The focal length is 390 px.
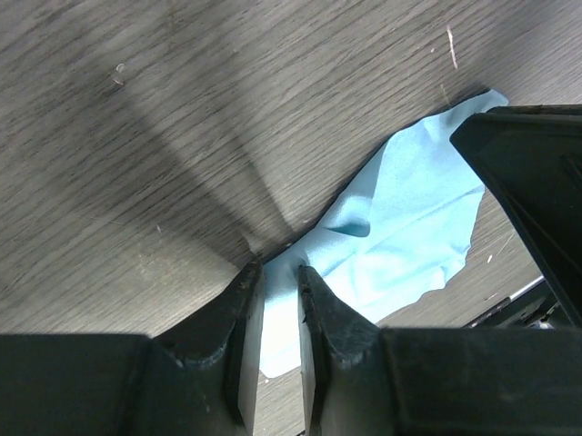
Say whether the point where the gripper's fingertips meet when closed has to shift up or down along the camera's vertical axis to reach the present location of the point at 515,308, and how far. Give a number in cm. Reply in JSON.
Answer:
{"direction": "down", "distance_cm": 6.0}

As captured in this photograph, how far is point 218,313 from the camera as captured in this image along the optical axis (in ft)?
0.298

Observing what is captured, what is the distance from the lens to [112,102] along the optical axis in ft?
0.287

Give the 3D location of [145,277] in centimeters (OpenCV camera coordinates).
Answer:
(-4.8, 2.0, 12.8)

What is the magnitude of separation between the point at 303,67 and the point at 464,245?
0.156 m

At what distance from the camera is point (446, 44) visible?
120mm

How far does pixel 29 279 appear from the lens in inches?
4.27

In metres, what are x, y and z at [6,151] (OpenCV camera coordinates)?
(-0.062, -0.015, 0.084)

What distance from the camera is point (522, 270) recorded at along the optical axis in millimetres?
297

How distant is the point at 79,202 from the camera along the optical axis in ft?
0.328

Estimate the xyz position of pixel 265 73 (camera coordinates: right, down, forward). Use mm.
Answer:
(-6, -37, 100)

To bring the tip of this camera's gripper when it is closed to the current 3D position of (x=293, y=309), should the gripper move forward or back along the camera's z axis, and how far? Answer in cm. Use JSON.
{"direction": "forward", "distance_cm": 2.9}

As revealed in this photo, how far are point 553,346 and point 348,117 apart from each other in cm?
9.8

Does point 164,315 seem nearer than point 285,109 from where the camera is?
No

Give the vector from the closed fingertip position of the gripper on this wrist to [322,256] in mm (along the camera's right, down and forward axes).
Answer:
(17, -3, 9)

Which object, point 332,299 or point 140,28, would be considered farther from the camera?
point 332,299

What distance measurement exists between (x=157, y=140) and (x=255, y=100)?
0.089 feet

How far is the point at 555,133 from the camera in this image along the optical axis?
0.360 ft

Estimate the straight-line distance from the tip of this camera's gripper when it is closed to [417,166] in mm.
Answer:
66

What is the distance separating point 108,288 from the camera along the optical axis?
4.88 inches

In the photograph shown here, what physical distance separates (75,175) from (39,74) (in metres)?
0.025

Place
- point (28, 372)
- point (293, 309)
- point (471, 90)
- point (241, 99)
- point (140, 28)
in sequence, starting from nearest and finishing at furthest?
1. point (28, 372)
2. point (140, 28)
3. point (241, 99)
4. point (471, 90)
5. point (293, 309)

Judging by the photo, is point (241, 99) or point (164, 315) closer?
point (241, 99)

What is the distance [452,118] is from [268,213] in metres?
0.075

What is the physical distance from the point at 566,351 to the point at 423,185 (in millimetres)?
134

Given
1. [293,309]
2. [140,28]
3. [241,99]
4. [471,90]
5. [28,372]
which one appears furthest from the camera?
[293,309]

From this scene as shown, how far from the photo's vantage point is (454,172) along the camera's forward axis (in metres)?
0.163
